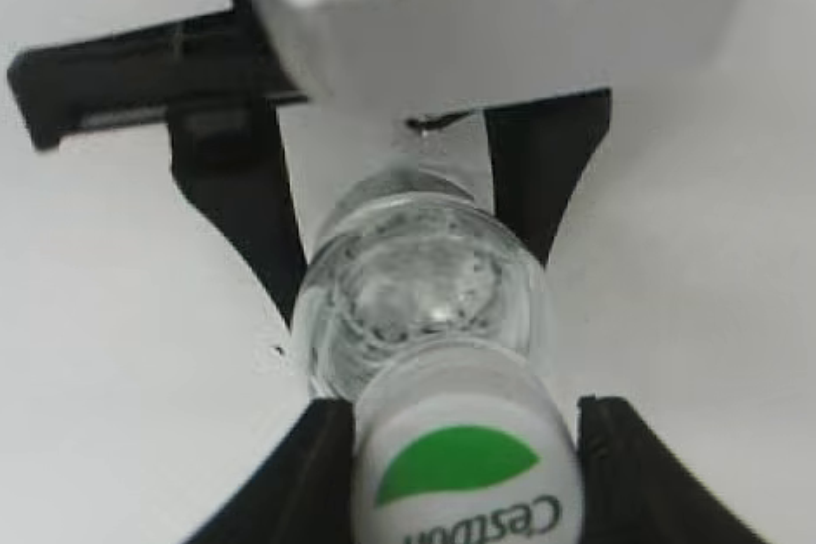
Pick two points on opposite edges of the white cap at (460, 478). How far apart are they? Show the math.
Physical size ≈ 2.9 cm
Endpoints: (356, 478), (580, 478)
Size in the image = 580 - 356 = 224 px
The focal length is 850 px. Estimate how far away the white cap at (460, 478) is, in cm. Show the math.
Distance from the camera = focal length · physical size / size in the image = 850 · 2.9 / 224 = 11.0 cm
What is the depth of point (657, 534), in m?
0.083
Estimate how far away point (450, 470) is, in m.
0.105
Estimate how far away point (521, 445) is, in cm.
10.6
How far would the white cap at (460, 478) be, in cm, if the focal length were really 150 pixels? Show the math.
Distance from the camera = focal length · physical size / size in the image = 150 · 2.9 / 224 = 1.9 cm
